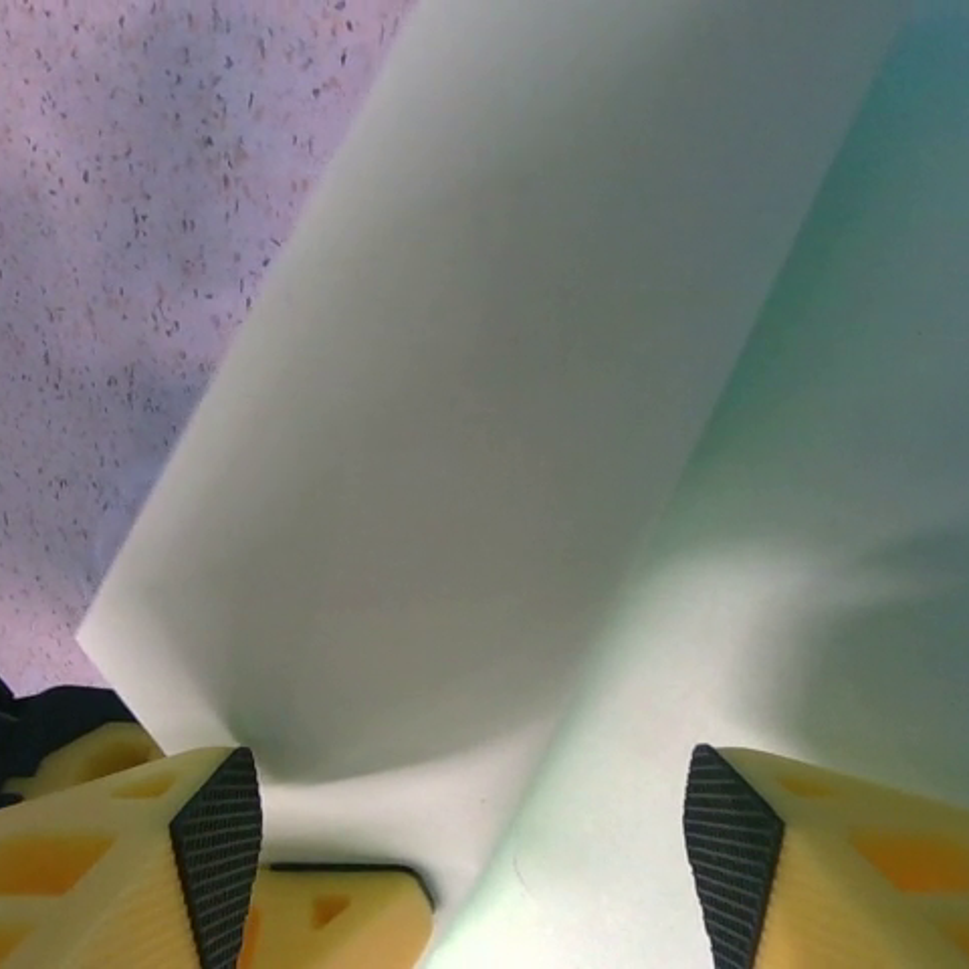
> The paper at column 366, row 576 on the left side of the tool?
yes
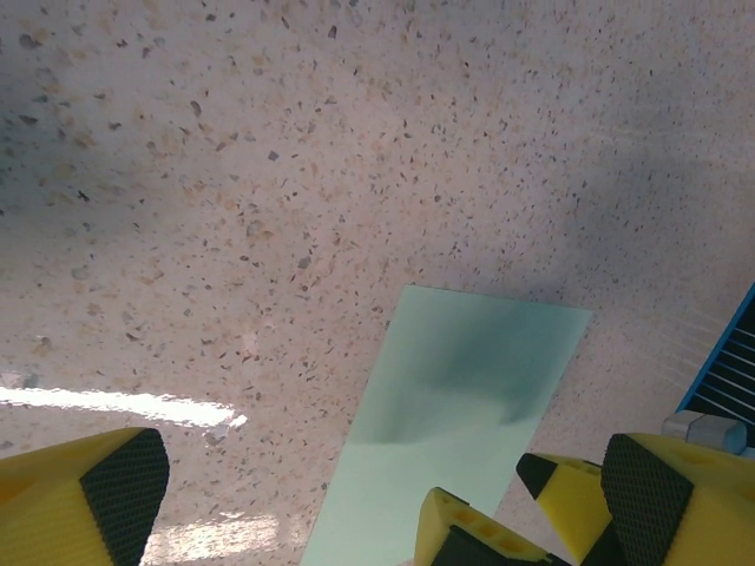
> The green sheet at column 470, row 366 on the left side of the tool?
no
